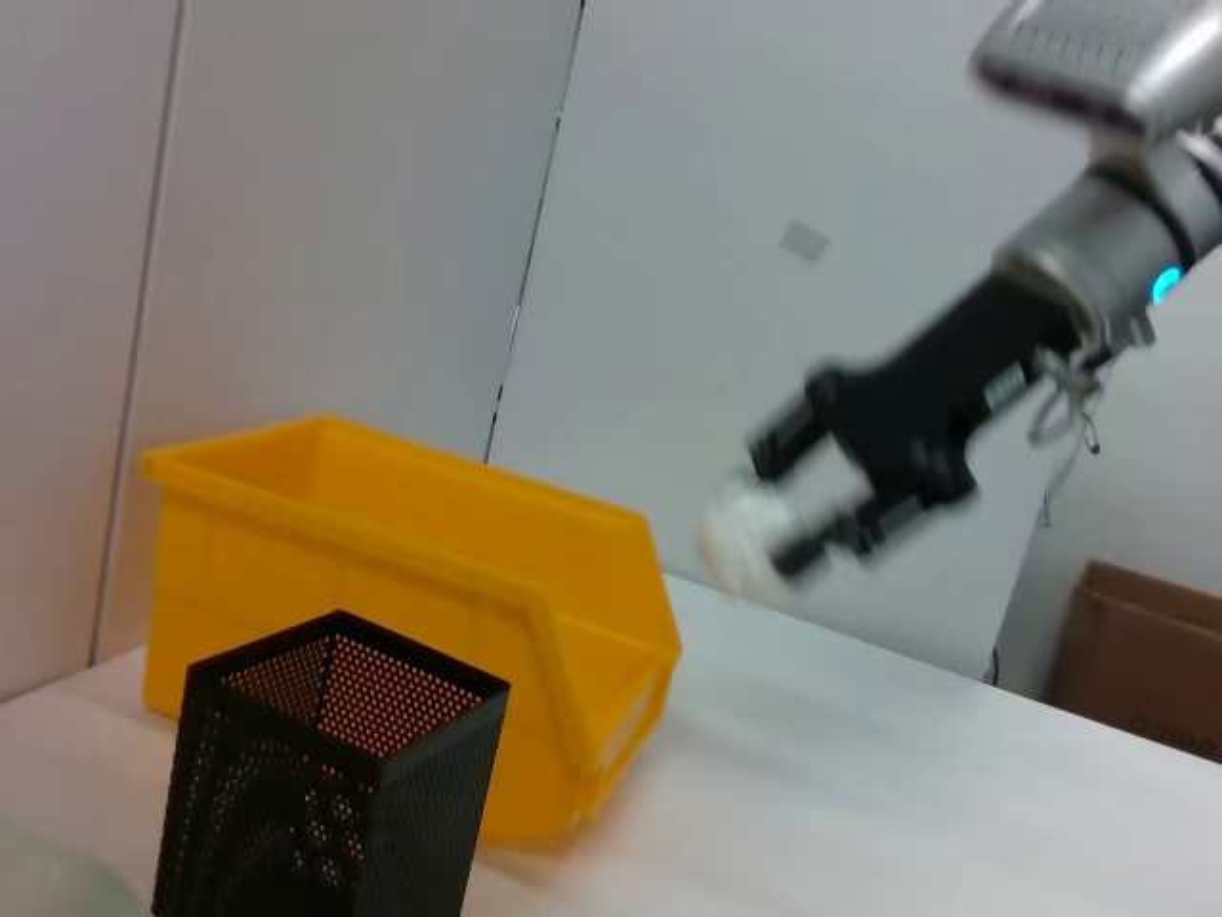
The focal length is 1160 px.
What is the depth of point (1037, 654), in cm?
279.0
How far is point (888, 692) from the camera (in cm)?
74.5
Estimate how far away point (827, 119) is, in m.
0.807
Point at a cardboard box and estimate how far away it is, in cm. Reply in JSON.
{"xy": [1154, 660], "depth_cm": 245.5}
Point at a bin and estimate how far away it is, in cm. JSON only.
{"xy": [401, 572], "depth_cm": 45.4}
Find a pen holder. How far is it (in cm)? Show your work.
Location: (325, 784)
Opposite edges: (173, 753), (485, 799)
Size in pixels = √((485 − 173)² + (799 − 753)²) = 315 px
Actual size ≈ 9.5 cm
Distance = focal length × actual size ÷ size in pixels = 1160 × 9.5 ÷ 315 = 35.0 cm
